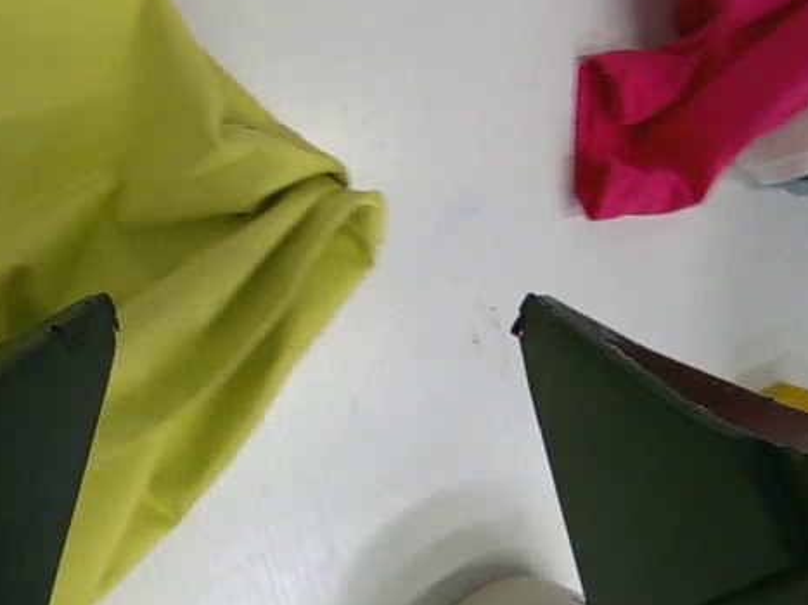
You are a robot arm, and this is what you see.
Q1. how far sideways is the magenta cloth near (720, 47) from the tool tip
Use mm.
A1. 210 mm right.

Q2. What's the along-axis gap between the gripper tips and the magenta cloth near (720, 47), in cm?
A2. About 21.8 cm.

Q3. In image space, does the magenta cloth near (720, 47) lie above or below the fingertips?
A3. Above.

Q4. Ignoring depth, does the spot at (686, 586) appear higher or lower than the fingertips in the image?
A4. Lower.

